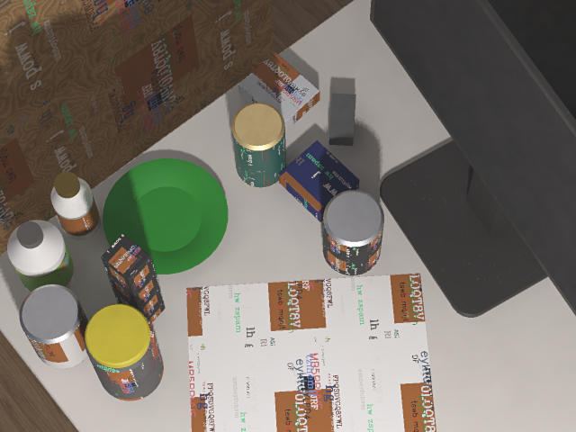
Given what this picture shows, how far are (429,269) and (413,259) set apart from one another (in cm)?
2.7

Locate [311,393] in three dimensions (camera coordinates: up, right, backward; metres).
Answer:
(-0.218, 0.029, -1.797)

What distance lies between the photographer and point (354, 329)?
1.83 meters

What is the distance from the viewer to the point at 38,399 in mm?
2646

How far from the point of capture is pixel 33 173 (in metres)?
2.55

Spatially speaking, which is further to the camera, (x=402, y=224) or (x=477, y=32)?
(x=402, y=224)

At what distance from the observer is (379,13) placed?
179.3cm

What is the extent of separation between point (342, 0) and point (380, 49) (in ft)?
3.27

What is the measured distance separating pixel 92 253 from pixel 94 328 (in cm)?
21.3

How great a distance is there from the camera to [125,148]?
272.1 centimetres

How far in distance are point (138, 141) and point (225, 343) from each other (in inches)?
38.54

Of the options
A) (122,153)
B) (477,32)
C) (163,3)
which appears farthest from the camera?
(122,153)

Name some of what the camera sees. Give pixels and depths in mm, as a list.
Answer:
- box (280,89): 1925 mm
- monitor (500,148): 1637 mm

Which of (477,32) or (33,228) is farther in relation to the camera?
(33,228)

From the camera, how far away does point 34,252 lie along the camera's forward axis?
68.75 inches

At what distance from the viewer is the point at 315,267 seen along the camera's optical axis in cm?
186.0

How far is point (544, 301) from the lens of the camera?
1.84 m

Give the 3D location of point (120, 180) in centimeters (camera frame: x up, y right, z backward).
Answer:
(4.6, -21.7, -189.4)
